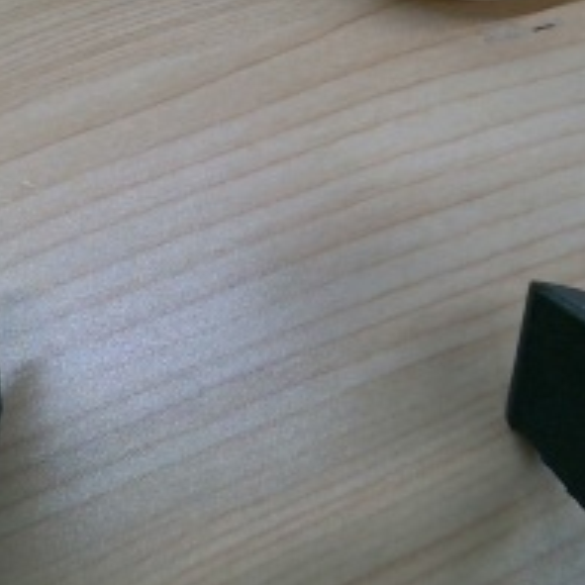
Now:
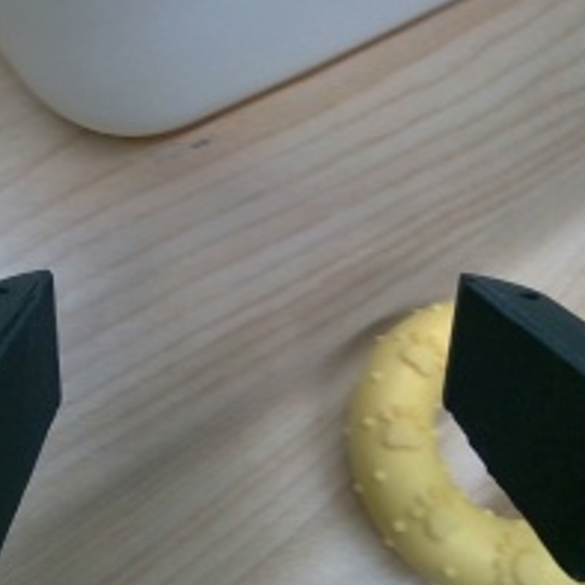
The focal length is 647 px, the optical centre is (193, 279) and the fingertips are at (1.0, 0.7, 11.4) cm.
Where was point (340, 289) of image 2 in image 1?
out of view
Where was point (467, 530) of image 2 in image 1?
out of view
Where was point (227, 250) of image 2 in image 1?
out of view
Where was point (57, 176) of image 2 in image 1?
[365, 42]
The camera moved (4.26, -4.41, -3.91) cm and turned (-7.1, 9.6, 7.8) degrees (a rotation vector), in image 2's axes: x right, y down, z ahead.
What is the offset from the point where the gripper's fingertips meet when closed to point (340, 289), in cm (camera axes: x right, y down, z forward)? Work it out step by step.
Match in image 1: out of view, so can't triangulate
Depth: about 17.2 cm
Right of the camera = (x - centre x) * depth / focal length = (340 - 193) * 17.2 / 647 = 3.9 cm
Down from the camera = (y - centre y) * depth / focal length = (289 - 279) * 17.2 / 647 = 0.3 cm
Offset = (right, down, depth) - fingertips = (3.9, 0.3, 17.2) - (1.0, 0.7, 11.4) = (2.9, -0.4, 5.8) cm
Would closing now pinch that exact spot? no
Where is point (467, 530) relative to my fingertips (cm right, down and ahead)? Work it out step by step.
Match in image 1: out of view, so can't triangulate
Depth: about 13.3 cm
Right of the camera = (x - centre x) * depth / focal length = (467 - 193) * 13.3 / 647 = 5.6 cm
Down from the camera = (y - centre y) * depth / focal length = (530 - 279) * 13.3 / 647 = 5.2 cm
Offset = (right, down, depth) - fingertips = (5.6, 5.2, 13.3) - (1.0, 0.7, 11.4) = (4.6, 4.5, 1.9) cm
Would closing now pinch that exact spot? no
